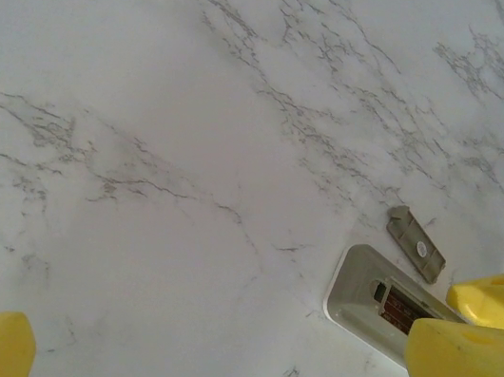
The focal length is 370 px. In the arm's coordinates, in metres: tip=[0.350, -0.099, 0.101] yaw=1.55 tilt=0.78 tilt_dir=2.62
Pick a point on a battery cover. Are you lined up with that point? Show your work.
Battery cover: pixel (415, 243)
Going straight down, the gripper lands at: (138, 306)
Gap right in the picture ≈ 0.188 m
Gap up in the picture ≈ 0.038 m
Picture right, in the arm's axes = (cos(yaw), sin(yaw)) = (cos(1.55), sin(1.55)) = (0.021, 1.000)
Picture up, in the arm's axes = (-sin(yaw), cos(yaw)) = (-1.000, 0.021)
Move = gap right × picture right + gap up × picture up = 0.188 × (0.021, 1.000) + 0.038 × (-1.000, 0.021) = (-0.034, 0.189) m
New position = tip + move = (0.350, -0.099) + (-0.034, 0.189) = (0.316, 0.090) m
Distance to move = √((-0.034)² + 0.189²) = 0.192 m
Lined up (within 0.02 m)? 0.192 ≥ 0.02, so no
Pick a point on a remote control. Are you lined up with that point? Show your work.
Remote control: pixel (367, 299)
Going straight down, the gripper lands at: (138, 306)
Gap right in the picture ≈ 0.123 m
Gap up in the picture ≈ 0.003 m
Picture right, in the arm's axes = (cos(yaw), sin(yaw)) = (cos(1.55), sin(1.55)) = (0.021, 1.000)
Picture up, in the arm's axes = (-sin(yaw), cos(yaw)) = (-1.000, 0.021)
Move = gap right × picture right + gap up × picture up = 0.123 × (0.021, 1.000) + 0.003 × (-1.000, 0.021) = (0.000, 0.123) m
New position = tip + move = (0.350, -0.099) + (0.000, 0.123) = (0.350, 0.024) m
Distance to move = √(0.000² + 0.123²) = 0.123 m
Lined up (within 0.02 m)? 0.123 ≥ 0.02, so no
